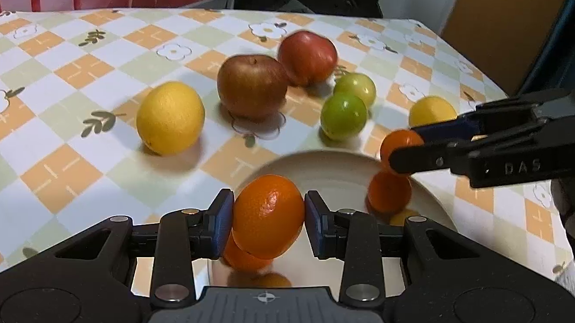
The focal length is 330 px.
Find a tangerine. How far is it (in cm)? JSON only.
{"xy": [268, 216], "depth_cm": 14.1}
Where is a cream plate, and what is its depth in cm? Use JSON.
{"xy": [330, 170], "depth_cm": 26.9}
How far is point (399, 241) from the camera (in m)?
0.092
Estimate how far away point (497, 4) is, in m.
0.733
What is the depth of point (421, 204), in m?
0.252
